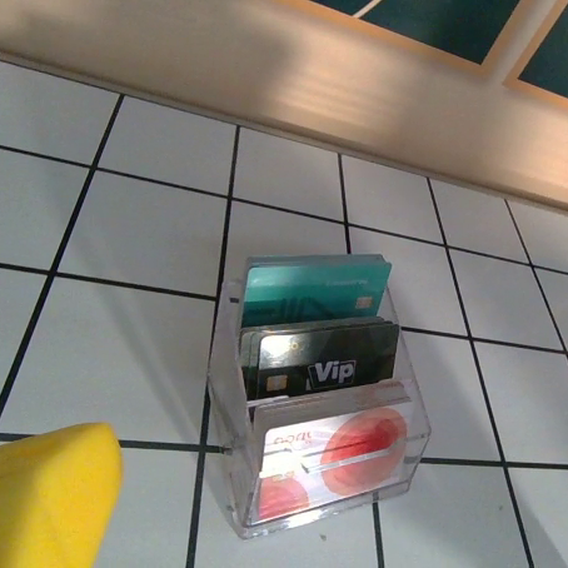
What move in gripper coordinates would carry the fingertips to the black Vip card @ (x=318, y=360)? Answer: Left 0.9 inches, down 3.6 inches, forward 6.0 inches.
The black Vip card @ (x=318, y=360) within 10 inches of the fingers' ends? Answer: Yes.
